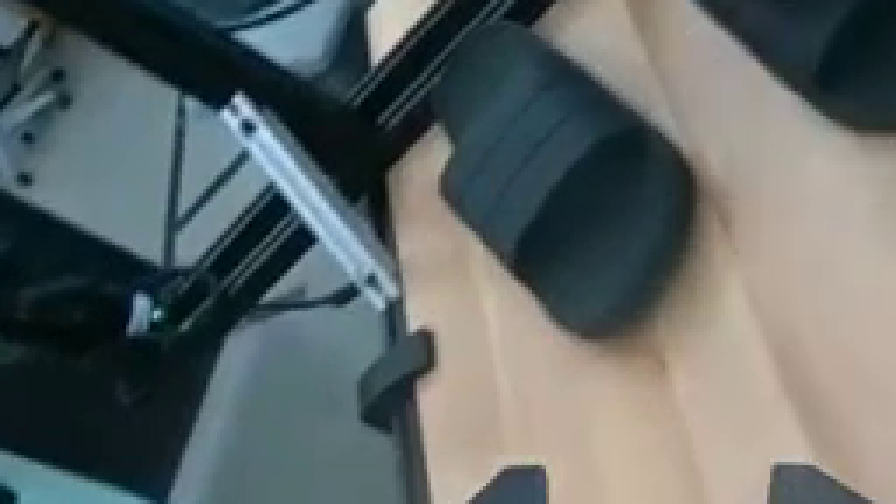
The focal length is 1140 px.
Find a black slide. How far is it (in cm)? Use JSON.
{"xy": [568, 190], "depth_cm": 50.0}
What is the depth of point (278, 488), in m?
2.370
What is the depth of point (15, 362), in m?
0.764
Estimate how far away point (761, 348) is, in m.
0.444
